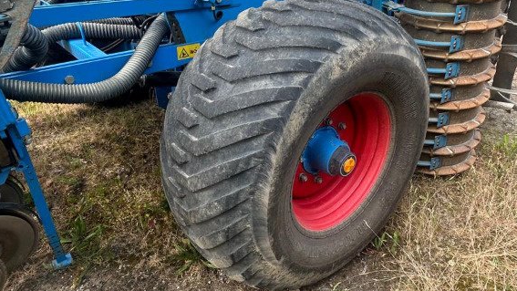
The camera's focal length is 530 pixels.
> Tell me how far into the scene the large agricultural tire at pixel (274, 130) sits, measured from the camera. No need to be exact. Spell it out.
One hundred seventy-one centimetres
